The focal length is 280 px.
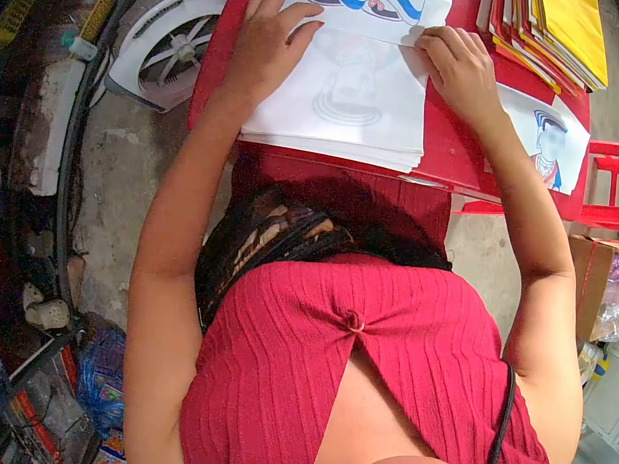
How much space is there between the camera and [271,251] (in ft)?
0.967

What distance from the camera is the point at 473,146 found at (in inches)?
11.95

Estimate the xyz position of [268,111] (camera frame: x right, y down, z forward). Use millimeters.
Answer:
(-49, -131, 288)

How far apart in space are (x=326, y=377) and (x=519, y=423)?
0.466 ft

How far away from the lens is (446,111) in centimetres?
30.1

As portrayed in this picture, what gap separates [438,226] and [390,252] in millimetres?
89

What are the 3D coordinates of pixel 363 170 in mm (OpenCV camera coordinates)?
(71, -83, 372)

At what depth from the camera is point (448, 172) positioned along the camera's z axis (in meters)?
0.324

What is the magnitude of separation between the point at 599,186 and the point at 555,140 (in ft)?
3.588

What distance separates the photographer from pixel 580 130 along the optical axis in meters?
0.295

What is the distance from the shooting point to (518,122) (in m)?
0.288

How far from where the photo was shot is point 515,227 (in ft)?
0.914

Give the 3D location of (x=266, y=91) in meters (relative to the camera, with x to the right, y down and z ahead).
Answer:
(-0.050, -0.143, 0.264)

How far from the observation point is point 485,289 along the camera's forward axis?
2.865 ft

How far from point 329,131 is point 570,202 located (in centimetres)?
41.8

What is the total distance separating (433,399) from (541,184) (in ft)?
0.899

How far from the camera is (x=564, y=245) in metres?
0.232
